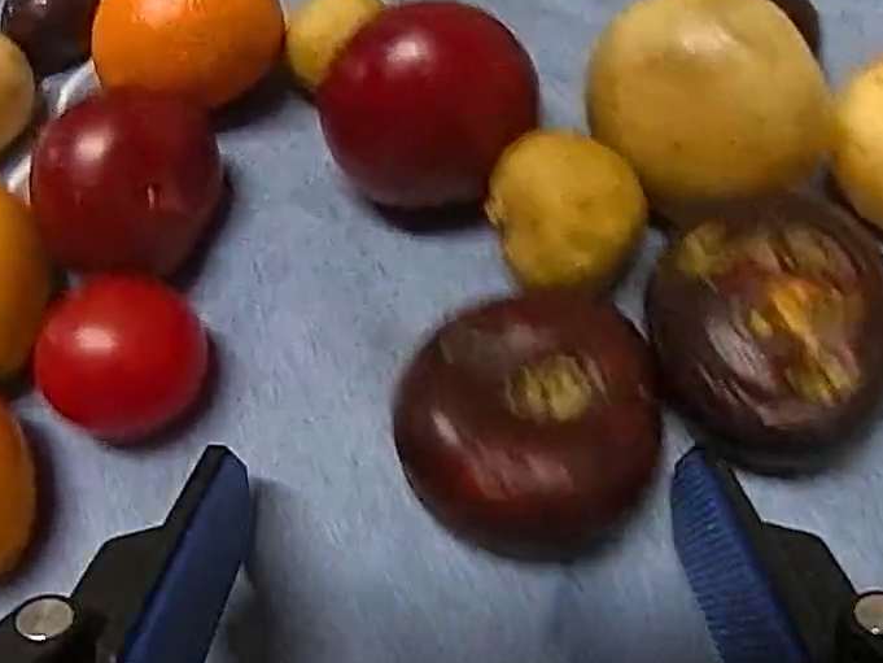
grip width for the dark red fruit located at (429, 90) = 3.3 cm.
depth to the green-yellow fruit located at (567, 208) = 13.0 cm.
